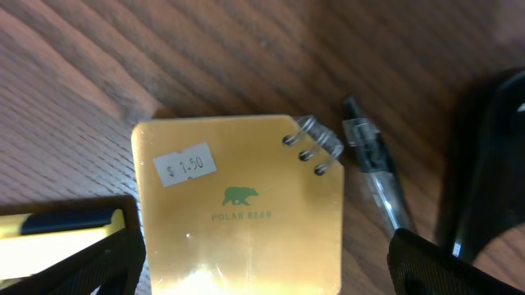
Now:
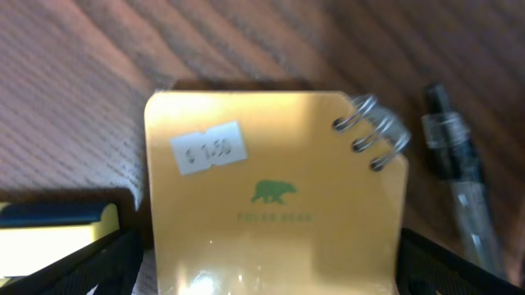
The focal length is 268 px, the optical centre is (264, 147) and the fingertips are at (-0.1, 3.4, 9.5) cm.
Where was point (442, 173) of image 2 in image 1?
[361, 165]
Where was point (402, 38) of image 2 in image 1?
[321, 59]
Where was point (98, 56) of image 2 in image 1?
[71, 86]
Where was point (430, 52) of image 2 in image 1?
[344, 69]
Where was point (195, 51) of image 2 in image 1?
[153, 78]
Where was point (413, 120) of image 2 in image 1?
[337, 124]
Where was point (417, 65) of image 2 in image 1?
[335, 79]
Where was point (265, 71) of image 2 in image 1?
[212, 91]
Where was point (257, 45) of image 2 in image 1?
[204, 71]
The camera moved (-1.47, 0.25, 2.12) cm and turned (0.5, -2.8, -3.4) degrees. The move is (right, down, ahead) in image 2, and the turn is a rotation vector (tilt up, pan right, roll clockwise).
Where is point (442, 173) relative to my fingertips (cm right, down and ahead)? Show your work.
Same point in image 1: (361, 165)
Lens distortion: small
Without the rotation = (361, 165) rotated by (-0.5, 2.8, 3.4) degrees = (375, 174)
Disparity in x = 375 - 442 = -67 px
Pixels from centre = 375 - 264 = 111 px
Depth = (focal length * move right - pixels from centre * move ahead) / disparity = (268 * (-1.47) - 111 * 2.12) / (-67) = (-393.96 - 235.32) / (-67) = -629.28 / (-67) = 9.4 cm
Right of the camera = (x - centre x) * depth / focal length = (442 - 264) * 9.4 / 268 = 6.2 cm
Down from the camera = (y - centre y) * depth / focal length = (173 - 147) * 9.4 / 268 = 0.9 cm
From the fingertips = (right, down, depth) - fingertips = (6.2, 0.9, 9.4) - (-0.1, 3.4, 9.5) = (6.3, -2.5, -0.1) cm
Between the fingers? no
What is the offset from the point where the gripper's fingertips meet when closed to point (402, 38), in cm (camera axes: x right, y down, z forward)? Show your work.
Same point in image 1: (321, 59)
Lens distortion: small
Without the rotation = (321, 59) rotated by (-0.5, 2.8, 3.4) degrees = (340, 64)
Disparity in x = 340 - 402 = -62 px
Pixels from centre = 340 - 264 = 76 px
Depth = (focal length * move right - pixels from centre * move ahead) / disparity = (268 * (-1.47) - 76 * 2.12) / (-62) = (-393.96 - 161.12) / (-62) = -555.08 / (-62) = 9.0 cm
Right of the camera = (x - centre x) * depth / focal length = (402 - 264) * 9.0 / 268 = 4.6 cm
Down from the camera = (y - centre y) * depth / focal length = (38 - 147) * 9.0 / 268 = -3.7 cm
From the fingertips = (right, down, depth) - fingertips = (4.6, -3.7, 9.0) - (-0.1, 3.4, 9.5) = (4.7, -7.1, -0.5) cm
Between the fingers? no
